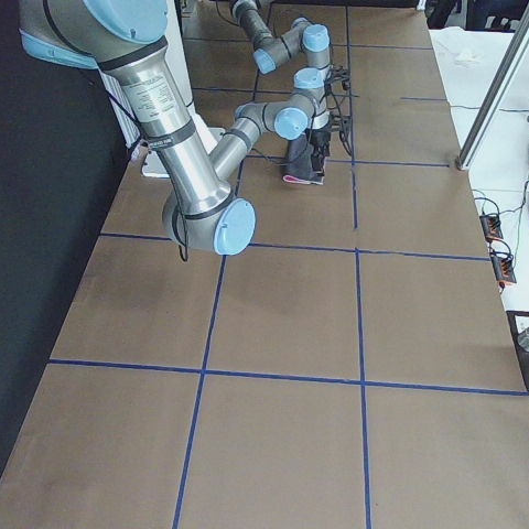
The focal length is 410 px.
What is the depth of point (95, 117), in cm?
133.5
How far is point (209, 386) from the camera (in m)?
1.007
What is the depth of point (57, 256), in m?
1.206
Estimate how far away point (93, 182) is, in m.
1.396
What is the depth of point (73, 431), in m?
0.946
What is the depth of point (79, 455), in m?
0.917
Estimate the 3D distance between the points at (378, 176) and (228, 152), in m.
0.632
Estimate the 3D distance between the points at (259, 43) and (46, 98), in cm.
67.8
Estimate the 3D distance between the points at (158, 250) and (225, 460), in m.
0.634
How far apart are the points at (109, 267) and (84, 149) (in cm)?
40.5
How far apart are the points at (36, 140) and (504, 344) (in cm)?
131.6
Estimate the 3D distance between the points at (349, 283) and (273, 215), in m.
0.342
